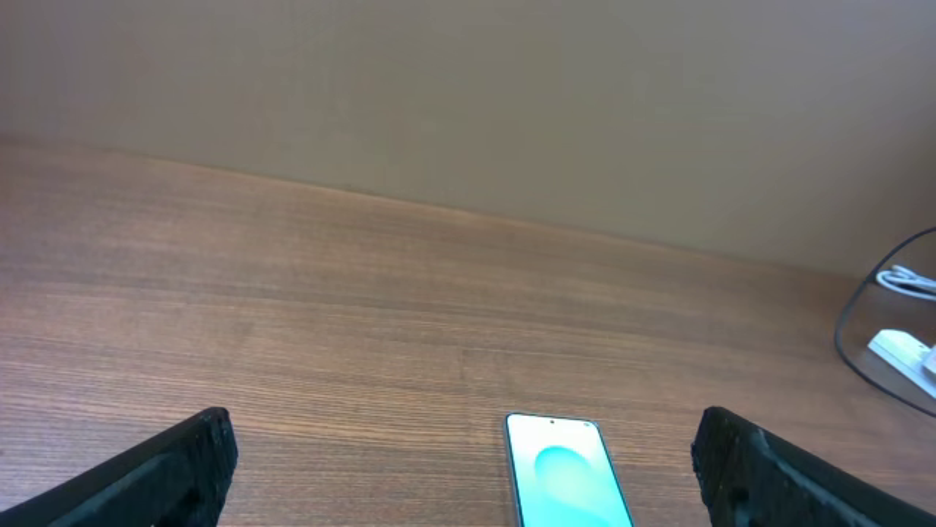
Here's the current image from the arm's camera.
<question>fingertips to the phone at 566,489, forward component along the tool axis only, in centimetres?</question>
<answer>12.7</answer>
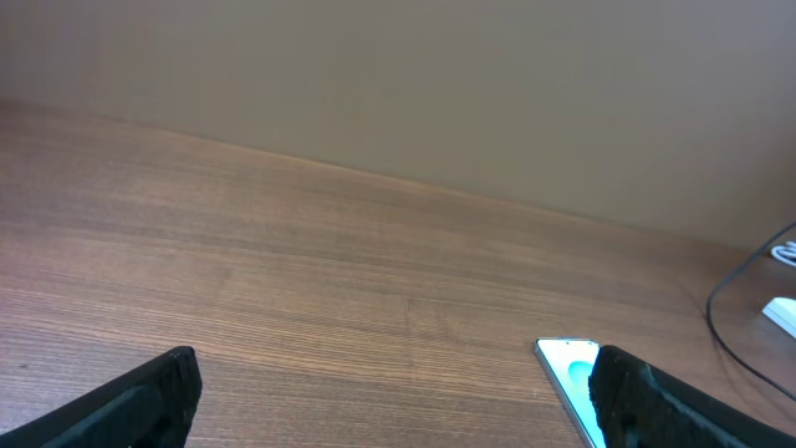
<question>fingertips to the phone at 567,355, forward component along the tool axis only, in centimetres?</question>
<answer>20.5</answer>
